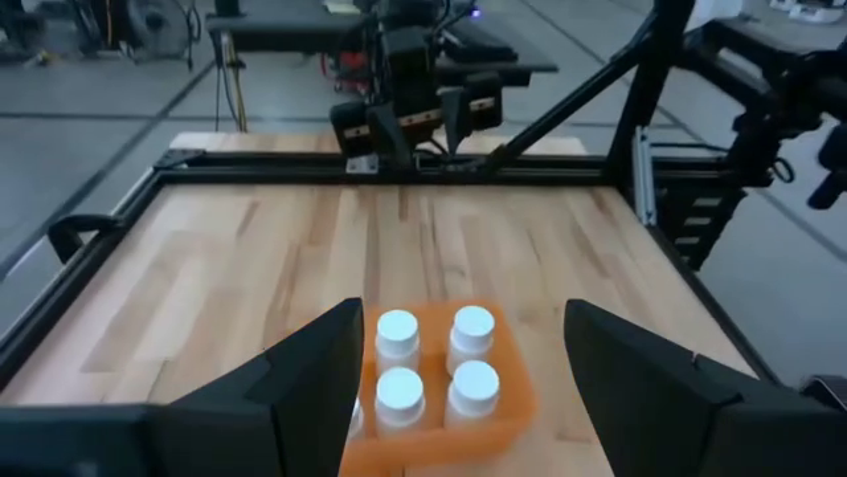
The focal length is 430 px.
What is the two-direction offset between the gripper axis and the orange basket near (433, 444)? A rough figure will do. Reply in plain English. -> The in-plane displacement from the gripper axis to the orange basket near (433, 444) amounts to 0.01 metres to the left and 0.21 metres down.
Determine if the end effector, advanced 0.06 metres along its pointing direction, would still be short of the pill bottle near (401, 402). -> yep
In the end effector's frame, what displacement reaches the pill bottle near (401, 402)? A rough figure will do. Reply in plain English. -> Measured from the fingertips in the gripper's frame, the pill bottle near (401, 402) lies 0.03 metres to the left, 0.16 metres down and 0.16 metres forward.
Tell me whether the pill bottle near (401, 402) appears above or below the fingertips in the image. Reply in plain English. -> In the image, the pill bottle near (401, 402) is below the fingertips.
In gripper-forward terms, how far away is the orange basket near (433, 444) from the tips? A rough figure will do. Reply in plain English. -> 0.17 metres along the approach axis.
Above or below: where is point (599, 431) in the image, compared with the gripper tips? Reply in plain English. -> In the image, point (599, 431) is below the gripper tips.
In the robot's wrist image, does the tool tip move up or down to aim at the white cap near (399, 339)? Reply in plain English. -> Go down to aim at the white cap near (399, 339).
